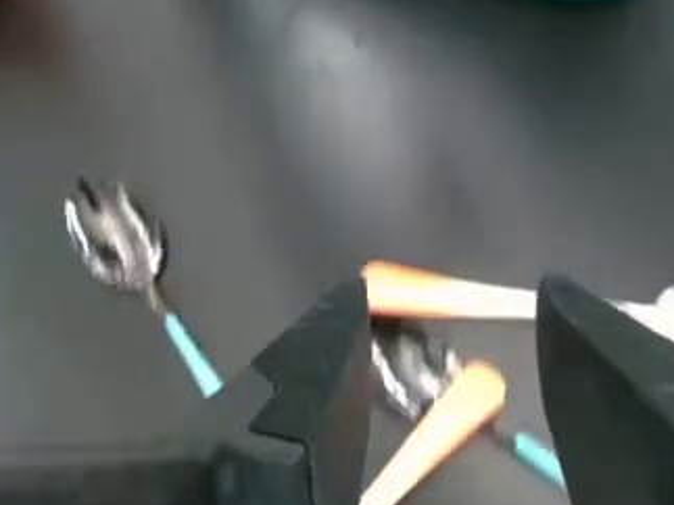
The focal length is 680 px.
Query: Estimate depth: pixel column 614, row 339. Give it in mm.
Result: Roughly 80 mm.
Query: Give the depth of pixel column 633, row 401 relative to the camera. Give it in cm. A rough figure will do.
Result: Estimated at 7 cm.
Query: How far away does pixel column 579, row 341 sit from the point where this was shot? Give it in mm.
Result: The depth is 83 mm.
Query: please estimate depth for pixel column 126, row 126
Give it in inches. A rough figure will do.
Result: I'd estimate 14 in.
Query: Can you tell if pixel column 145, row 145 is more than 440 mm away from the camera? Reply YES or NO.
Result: NO
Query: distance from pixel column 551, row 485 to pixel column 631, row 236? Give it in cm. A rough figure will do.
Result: Somewhere around 11 cm.
